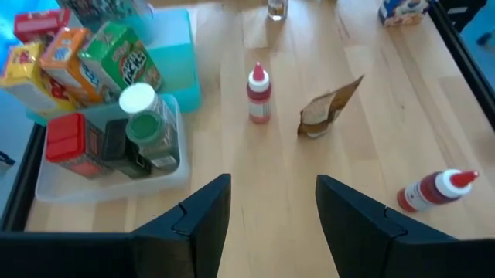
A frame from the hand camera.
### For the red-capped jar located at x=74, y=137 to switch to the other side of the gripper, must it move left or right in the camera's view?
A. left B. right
B

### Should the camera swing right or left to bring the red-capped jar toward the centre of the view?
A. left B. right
A

